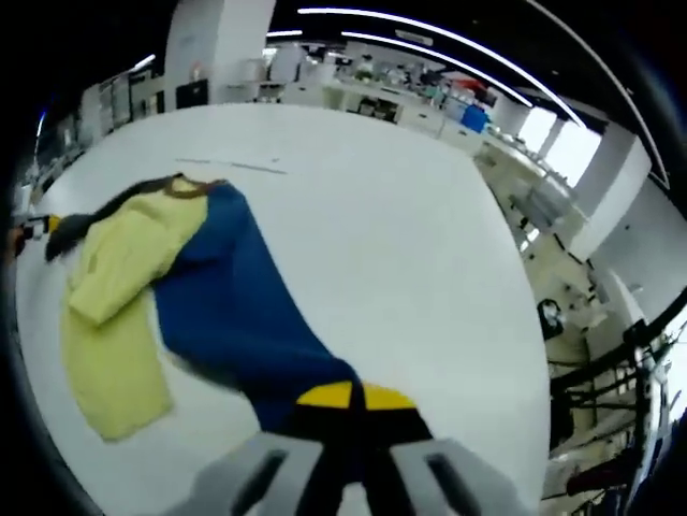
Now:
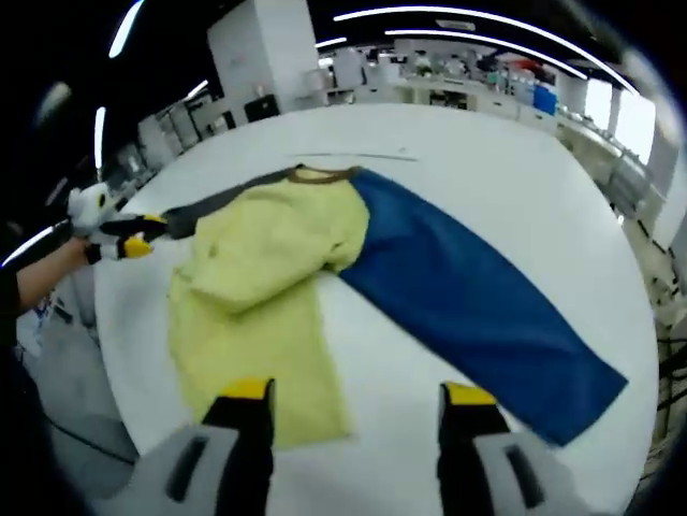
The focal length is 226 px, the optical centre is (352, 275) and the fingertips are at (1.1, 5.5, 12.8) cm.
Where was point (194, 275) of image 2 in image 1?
[75, 287]
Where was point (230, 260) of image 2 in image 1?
[100, 274]
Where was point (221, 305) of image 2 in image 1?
[88, 319]
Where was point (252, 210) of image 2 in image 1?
[127, 221]
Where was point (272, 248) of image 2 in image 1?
[126, 266]
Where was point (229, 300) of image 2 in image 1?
[89, 316]
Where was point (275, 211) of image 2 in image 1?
[142, 224]
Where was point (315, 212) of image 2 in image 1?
[167, 228]
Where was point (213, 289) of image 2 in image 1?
[80, 305]
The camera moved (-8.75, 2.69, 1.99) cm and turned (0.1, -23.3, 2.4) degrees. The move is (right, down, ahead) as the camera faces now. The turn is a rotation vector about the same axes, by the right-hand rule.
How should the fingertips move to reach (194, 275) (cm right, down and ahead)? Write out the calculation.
Match in image 1: (75, 287)
Lens distortion: too large to triangulate
Estimated depth ≈ 22.7 cm
Right of the camera ≈ -19.3 cm
Down from the camera ≈ 0.0 cm
From the fingertips = (right, down, depth) - fingertips = (-19.3, 0.0, 22.7) - (1.1, 5.5, 12.8) = (-20.4, -5.5, 9.9) cm
Is that point where the fingertips would close? no
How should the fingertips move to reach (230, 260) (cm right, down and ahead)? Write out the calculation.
Match in image 1: (100, 274)
Lens distortion: too large to triangulate
Estimated depth ≈ 22.5 cm
Right of the camera ≈ -13.7 cm
Down from the camera ≈ -1.7 cm
From the fingertips = (right, down, depth) - fingertips = (-13.7, -1.7, 22.5) - (1.1, 5.5, 12.8) = (-14.8, -7.2, 9.7) cm
Is that point where the fingertips would close? no
